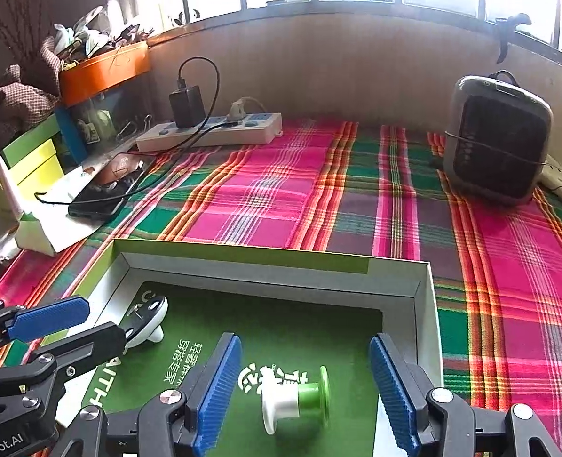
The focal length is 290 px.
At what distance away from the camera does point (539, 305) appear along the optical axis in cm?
15.3

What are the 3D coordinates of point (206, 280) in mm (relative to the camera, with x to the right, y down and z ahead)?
(-56, 37, 208)

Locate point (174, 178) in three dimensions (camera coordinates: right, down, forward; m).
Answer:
(-0.138, -0.068, 0.357)

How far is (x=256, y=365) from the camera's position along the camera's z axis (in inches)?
6.08

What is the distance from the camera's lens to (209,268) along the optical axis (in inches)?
8.00

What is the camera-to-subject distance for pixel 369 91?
43.1cm

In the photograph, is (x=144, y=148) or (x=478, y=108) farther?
(x=144, y=148)

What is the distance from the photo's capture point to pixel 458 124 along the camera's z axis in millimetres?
244

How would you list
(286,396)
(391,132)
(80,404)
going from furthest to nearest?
(391,132) > (80,404) > (286,396)

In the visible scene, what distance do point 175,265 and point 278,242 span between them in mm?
84

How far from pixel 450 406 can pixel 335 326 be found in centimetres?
11.1

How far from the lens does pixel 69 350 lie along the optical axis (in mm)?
95

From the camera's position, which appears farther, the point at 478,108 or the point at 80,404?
the point at 478,108

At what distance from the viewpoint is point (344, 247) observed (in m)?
0.224

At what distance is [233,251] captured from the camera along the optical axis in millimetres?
188

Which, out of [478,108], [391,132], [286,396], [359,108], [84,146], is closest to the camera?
[286,396]

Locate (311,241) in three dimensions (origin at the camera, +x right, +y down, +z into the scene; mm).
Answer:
(25, 11, 234)

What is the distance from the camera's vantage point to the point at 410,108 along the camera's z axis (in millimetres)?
418

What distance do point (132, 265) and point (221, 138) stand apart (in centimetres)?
25.3

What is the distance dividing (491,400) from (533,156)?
0.239 m

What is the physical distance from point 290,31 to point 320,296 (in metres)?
0.458

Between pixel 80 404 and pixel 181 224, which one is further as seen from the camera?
pixel 181 224

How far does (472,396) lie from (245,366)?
137 mm
